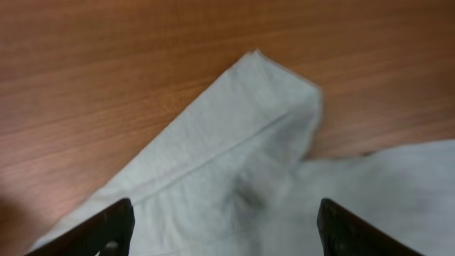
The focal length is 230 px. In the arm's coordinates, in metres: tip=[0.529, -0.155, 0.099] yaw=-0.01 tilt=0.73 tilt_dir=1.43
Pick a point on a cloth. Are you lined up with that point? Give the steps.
Cloth: pixel (222, 185)
Where the gripper would land if it went straight down: (211, 200)
Offset right in the image ≈ 0.009 m
Offset up in the image ≈ 0.012 m
Image right, in the arm's axes = (cos(yaw), sin(yaw)) = (cos(-0.01), sin(-0.01)) = (1.000, -0.010)
Image up, in the arm's axes = (-sin(yaw), cos(yaw)) = (0.010, 1.000)
Move = offset right × image right + offset up × image up = 0.009 × (1.000, -0.010) + 0.012 × (0.010, 1.000) = (0.009, 0.012) m
New position = tip + move = (0.529, -0.155) + (0.009, 0.012) = (0.538, -0.143) m
Distance to move = √(0.009² + 0.012²) = 0.015 m
Lined up (within 0.02 m)? 0.015 < 0.02, so yes
